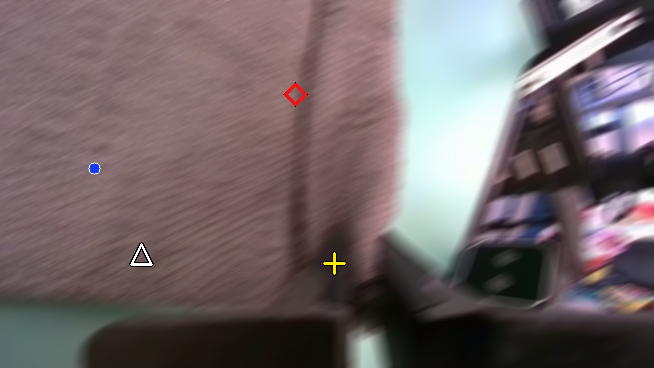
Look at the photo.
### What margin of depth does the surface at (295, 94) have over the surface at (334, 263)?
57 millimetres

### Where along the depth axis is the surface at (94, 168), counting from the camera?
93 millimetres

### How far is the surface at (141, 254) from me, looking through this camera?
98 millimetres

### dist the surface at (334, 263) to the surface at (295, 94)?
81 millimetres

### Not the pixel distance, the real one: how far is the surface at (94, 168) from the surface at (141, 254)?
28 millimetres

